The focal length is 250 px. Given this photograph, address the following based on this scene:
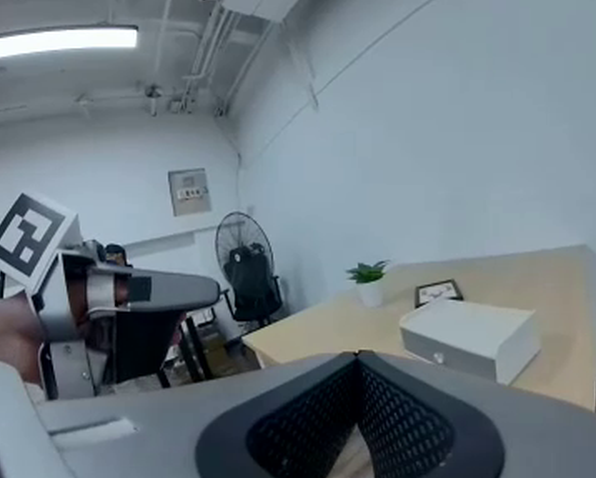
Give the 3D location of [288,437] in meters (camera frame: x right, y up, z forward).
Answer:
(-0.005, -0.059, 0.066)

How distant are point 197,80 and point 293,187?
69.69 inches

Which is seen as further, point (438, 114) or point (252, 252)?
point (252, 252)

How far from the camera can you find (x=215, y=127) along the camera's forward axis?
324.6 cm

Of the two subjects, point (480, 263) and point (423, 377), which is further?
point (480, 263)

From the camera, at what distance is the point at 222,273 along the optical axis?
3.076 meters

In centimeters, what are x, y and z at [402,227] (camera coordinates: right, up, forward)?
(59.2, 6.6, 135.0)

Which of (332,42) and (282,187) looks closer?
(332,42)

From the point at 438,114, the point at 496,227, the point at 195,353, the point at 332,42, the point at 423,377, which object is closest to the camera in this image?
the point at 423,377

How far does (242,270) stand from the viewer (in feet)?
8.678

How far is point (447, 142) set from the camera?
1006mm

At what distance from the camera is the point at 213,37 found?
195.9cm

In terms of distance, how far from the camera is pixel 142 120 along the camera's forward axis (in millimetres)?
2786

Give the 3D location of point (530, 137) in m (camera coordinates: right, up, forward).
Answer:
(0.901, 0.414, 0.680)

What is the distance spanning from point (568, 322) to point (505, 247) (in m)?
0.705

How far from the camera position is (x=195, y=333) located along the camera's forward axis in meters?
2.185

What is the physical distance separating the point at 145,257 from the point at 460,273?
297.2 centimetres

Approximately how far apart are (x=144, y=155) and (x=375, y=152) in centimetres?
269.5

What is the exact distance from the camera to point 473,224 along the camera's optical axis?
979 millimetres

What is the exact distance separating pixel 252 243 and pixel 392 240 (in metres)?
1.692

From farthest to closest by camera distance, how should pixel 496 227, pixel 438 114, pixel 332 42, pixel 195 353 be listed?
pixel 195 353 → pixel 332 42 → pixel 438 114 → pixel 496 227

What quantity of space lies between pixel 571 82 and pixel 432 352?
3.603 ft

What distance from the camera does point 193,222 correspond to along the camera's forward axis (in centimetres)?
297.5
